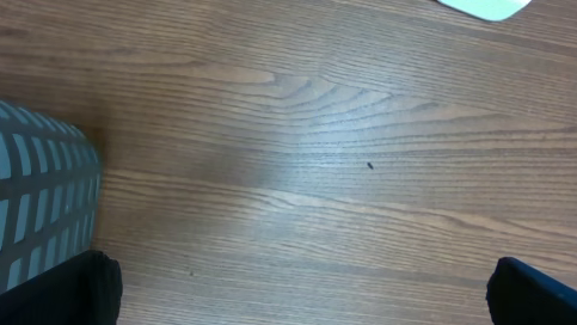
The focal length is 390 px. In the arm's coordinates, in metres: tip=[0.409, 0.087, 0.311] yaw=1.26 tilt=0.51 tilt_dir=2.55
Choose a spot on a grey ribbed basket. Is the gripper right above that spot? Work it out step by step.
Grey ribbed basket: at (34, 165)
Where the gripper would land: (255, 179)
Error right in the picture ~ -0.132 m
Error up in the picture ~ 0.021 m
Picture right, in the arm's axes = (cos(yaw), sin(yaw)) = (cos(1.26), sin(1.26)) = (0.306, 0.952)
Picture up, in the arm's axes = (-sin(yaw), cos(yaw)) = (-0.952, 0.306)
Move = error right * picture right + error up * picture up = -0.132 * (0.306, 0.952) + 0.021 * (-0.952, 0.306) = (-0.060, -0.119) m
New position = tip + move = (0.409, 0.087) + (-0.060, -0.119) = (0.349, -0.032) m
Distance to move = sqrt((-0.060)**2 + (-0.119)**2) = 0.133 m
Lined up (within 0.02 m)? 0.133 >= 0.02, so no
